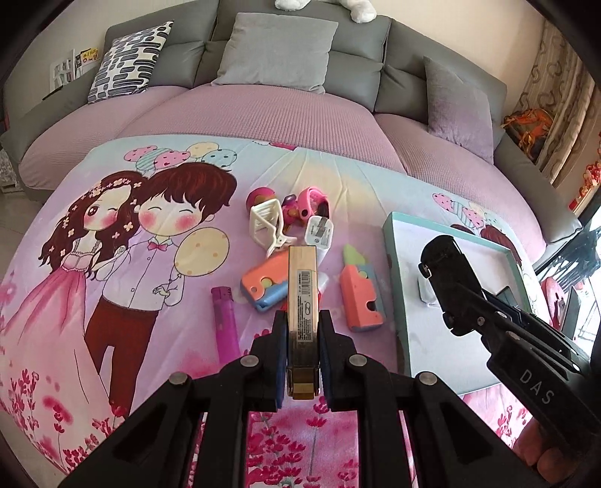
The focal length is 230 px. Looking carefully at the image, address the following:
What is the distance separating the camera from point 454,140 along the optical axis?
2.211ft

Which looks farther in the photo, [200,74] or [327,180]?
[200,74]

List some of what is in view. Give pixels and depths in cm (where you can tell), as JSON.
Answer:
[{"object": "box", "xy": [394, 270], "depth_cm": 24.4}, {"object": "white charger", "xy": [319, 233], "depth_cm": 23.3}, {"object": "white clip", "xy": [266, 222], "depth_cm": 21.6}, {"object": "gold harmonica", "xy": [302, 300], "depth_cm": 11.3}, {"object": "orange-green toy", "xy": [360, 293], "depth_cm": 22.4}, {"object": "pink watch", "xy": [311, 198]}]

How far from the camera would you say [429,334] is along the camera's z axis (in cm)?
22.2

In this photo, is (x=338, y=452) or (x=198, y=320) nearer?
(x=338, y=452)

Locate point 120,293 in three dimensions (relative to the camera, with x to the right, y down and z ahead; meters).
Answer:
(-0.188, 0.036, 0.188)

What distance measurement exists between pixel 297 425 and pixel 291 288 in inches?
5.15

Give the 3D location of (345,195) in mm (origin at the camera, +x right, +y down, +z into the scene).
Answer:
(68, -95, 331)

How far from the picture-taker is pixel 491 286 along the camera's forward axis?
0.28 metres

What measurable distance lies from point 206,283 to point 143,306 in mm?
72

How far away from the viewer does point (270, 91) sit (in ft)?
1.93

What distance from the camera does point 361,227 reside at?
300mm

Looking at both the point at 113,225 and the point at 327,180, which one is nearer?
the point at 113,225

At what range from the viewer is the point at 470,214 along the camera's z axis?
0.39 meters

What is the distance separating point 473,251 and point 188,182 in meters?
0.47

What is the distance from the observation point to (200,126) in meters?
0.42

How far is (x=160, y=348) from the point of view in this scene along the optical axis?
171 mm

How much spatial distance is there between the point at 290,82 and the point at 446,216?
661mm
